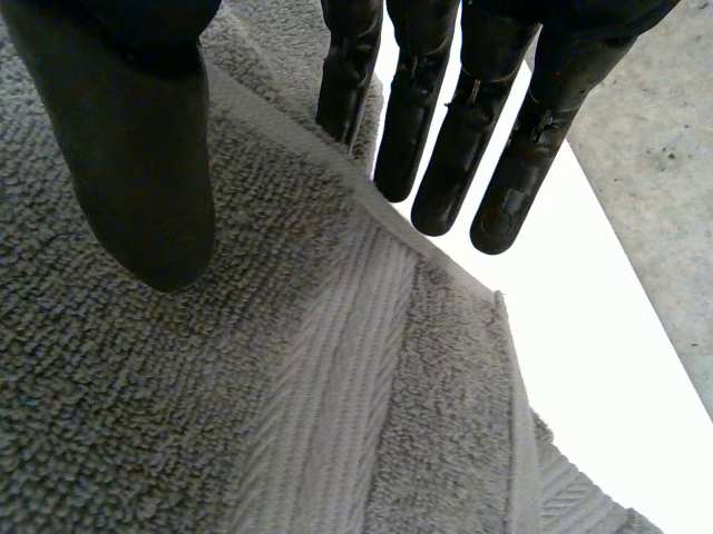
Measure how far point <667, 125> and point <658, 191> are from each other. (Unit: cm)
It's about 6.6 cm.

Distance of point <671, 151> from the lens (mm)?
Roughly 436 mm from the viewpoint.

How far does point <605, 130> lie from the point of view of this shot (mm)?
Close to 471 mm.

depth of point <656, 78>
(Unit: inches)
It's about 17.1 in away.

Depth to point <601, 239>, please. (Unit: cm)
44.6 cm or so.

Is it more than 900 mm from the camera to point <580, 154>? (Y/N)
N

